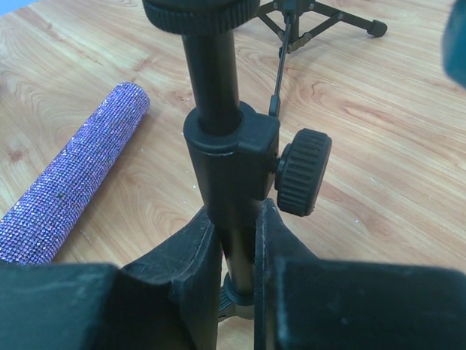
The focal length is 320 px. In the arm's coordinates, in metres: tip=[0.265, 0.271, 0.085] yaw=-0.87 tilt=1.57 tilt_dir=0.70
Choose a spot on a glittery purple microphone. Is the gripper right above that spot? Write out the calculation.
Glittery purple microphone: at (28, 236)
Spot straight below the gripper: (252, 275)
Offset right in the picture ≈ -0.141 m
Offset up in the picture ≈ 0.014 m
Picture right, in the arm's axes = (cos(yaw), sin(yaw)) = (cos(-0.87), sin(-0.87)) = (0.645, -0.764)
Picture up, in the arm's axes = (-sin(yaw), cos(yaw)) = (0.764, 0.645)
Move = offset right · picture right + offset up · picture up = -0.141 · (0.645, -0.764) + 0.014 · (0.764, 0.645) = (-0.080, 0.117) m
Target = tip + move = (0.265, 0.271) + (-0.080, 0.117) = (0.185, 0.388) m
Distance to move = √((-0.080)² + 0.117²) = 0.142 m
Lined up (within 0.02 m)? 0.142 ≥ 0.02, so no
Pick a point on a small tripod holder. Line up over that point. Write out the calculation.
Small tripod holder: at (284, 3)
Spot straight below the gripper: (252, 275)
Offset right in the picture ≈ 0.038 m
Offset up in the picture ≈ 0.244 m
Picture right, in the arm's axes = (cos(yaw), sin(yaw)) = (cos(-0.87), sin(-0.87)) = (0.645, -0.764)
Picture up, in the arm's axes = (-sin(yaw), cos(yaw)) = (0.764, 0.645)
Move = offset right · picture right + offset up · picture up = 0.038 · (0.645, -0.764) + 0.244 · (0.764, 0.645) = (0.211, 0.128) m
Target = tip + move = (0.265, 0.271) + (0.211, 0.128) = (0.476, 0.399) m
Distance to move = √(0.211² + 0.128²) = 0.247 m
Lined up before moving (within 0.02 m)? 0.247 ≥ 0.02, so no
